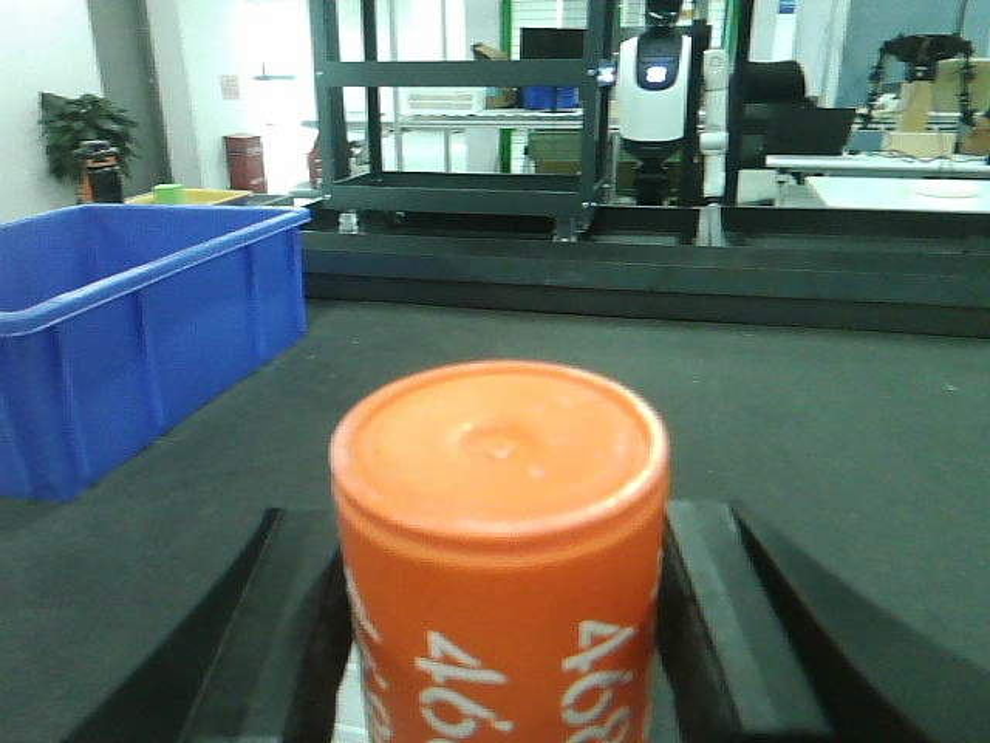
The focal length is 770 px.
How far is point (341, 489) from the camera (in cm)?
9.3
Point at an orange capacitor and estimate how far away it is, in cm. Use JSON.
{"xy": [505, 542], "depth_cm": 8.3}
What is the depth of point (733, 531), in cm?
10.2
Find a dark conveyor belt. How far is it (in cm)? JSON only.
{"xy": [806, 420], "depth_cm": 77.6}
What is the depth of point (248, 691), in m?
0.078
